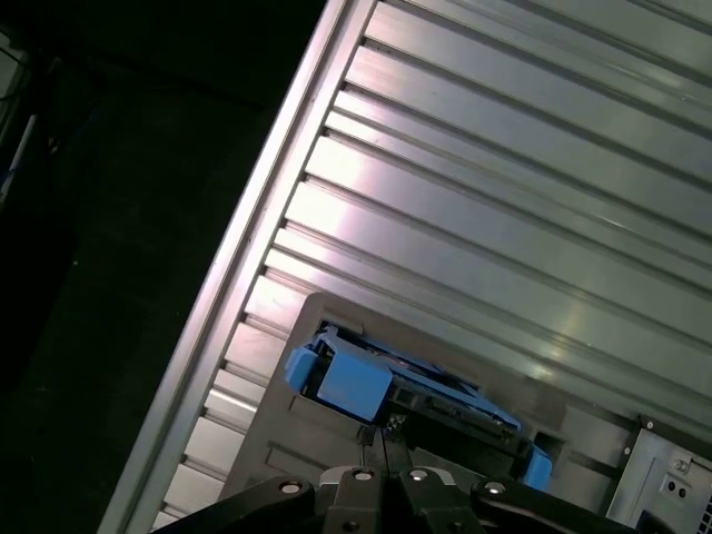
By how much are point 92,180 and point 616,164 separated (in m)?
1.22

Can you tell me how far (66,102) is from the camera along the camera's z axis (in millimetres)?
1145

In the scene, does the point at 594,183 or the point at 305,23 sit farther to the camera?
the point at 305,23

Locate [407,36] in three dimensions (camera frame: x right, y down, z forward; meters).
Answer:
(0.041, -0.188, 0.349)

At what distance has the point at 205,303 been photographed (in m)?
0.34

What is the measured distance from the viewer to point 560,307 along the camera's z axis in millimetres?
344

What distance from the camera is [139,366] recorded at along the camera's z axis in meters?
1.13

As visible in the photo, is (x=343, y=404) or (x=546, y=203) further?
(x=546, y=203)

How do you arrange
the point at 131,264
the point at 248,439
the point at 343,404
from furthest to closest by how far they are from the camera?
the point at 131,264
the point at 248,439
the point at 343,404

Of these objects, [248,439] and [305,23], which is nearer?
[248,439]

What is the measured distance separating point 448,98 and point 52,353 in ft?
3.98

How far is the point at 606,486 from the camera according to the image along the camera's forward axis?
339 millimetres

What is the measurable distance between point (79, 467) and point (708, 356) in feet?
4.37

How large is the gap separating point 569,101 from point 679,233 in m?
0.14

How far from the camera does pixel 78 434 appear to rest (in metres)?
1.12

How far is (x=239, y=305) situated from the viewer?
0.34 m

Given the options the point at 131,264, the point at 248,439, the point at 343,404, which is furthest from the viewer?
the point at 131,264

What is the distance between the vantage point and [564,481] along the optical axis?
0.34 meters

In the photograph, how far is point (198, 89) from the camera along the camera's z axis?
1.15m

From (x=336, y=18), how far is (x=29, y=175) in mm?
1036

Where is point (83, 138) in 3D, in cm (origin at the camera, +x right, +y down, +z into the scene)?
(-72.4, -35.5, 115.7)

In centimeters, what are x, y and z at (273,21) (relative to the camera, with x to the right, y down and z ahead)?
(-22.1, -66.4, 115.8)

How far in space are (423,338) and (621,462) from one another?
0.18 meters
